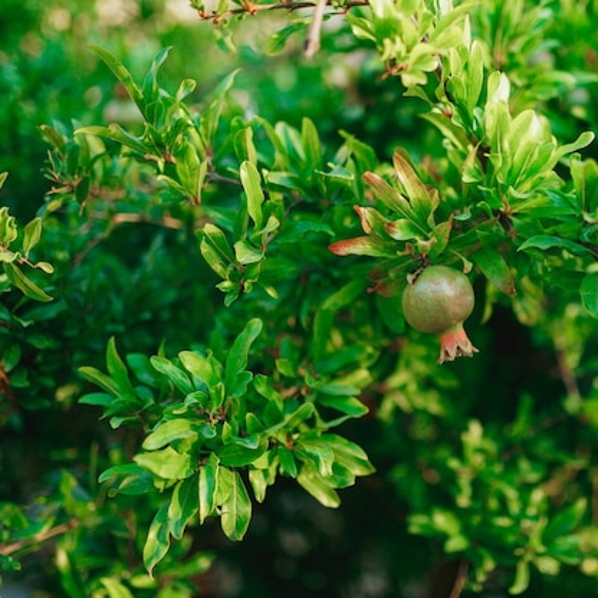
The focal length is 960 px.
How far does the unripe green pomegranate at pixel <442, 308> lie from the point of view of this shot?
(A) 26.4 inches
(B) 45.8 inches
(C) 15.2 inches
A

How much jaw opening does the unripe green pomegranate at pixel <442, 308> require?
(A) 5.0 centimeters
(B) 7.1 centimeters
A

